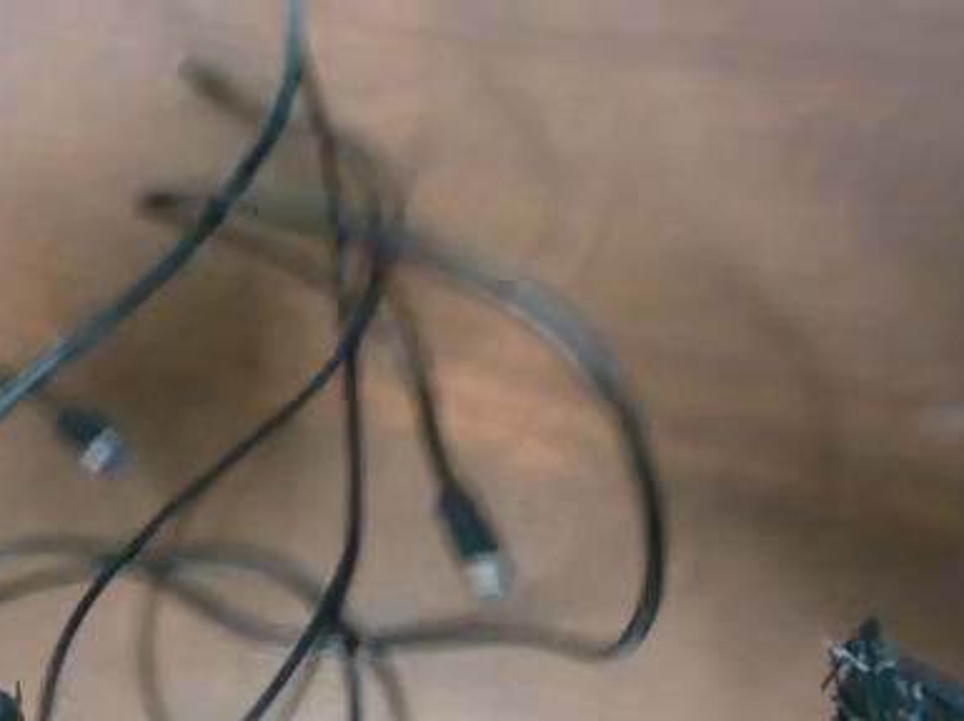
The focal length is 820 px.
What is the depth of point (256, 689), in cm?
30.6
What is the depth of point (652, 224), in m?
0.33
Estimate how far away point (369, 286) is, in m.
0.36
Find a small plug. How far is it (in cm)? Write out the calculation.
Pixel: (487, 567)
Endpoints: (445, 483), (503, 600)
Size in pixels = sqrt((503 - 445)**2 + (600 - 483)**2) = 131 px
True size ~ 5.0 cm
Distance = focal length * true size / size in pixels = 820 * 5.0 / 131 = 31.3 cm
